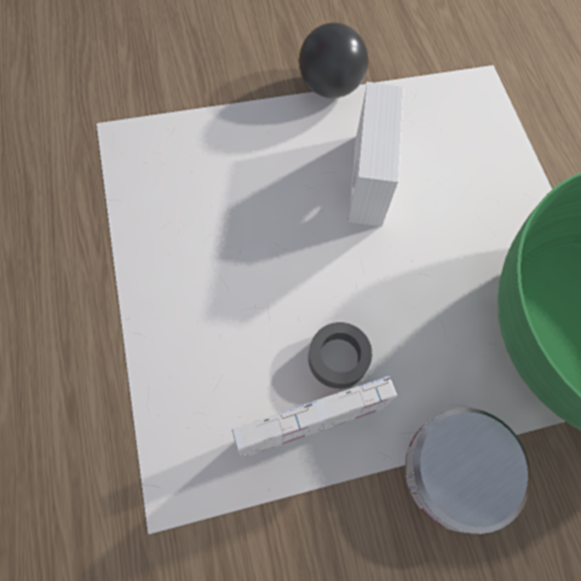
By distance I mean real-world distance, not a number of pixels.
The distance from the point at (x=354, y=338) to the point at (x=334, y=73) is 0.243 m.
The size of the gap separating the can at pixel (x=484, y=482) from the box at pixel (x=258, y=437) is 0.030 m.
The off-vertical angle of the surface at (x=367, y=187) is 0°.
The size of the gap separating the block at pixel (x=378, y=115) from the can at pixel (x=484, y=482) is 0.173 m.
